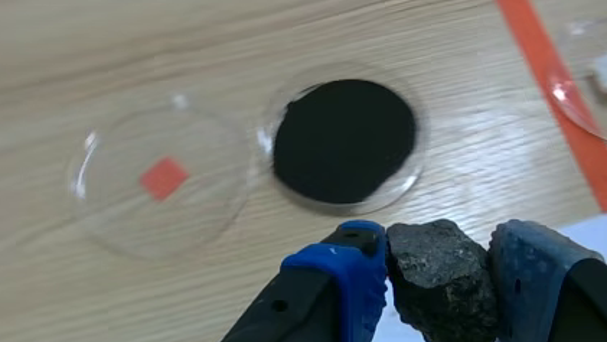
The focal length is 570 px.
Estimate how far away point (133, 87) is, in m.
0.33
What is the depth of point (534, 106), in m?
0.32
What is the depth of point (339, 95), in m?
0.32
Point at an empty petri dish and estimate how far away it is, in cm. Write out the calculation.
Pixel: (162, 179)
Edges: (79, 220), (248, 140)
Span in the image = √((248 - 79)² + (220 - 140)²) = 187 px
Physical span ≈ 9.6 cm
Depth = focal length × physical span / span in the image = 570 × 9.6 / 187 = 29.3 cm
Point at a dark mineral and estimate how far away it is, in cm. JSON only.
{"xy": [443, 296], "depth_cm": 13.6}
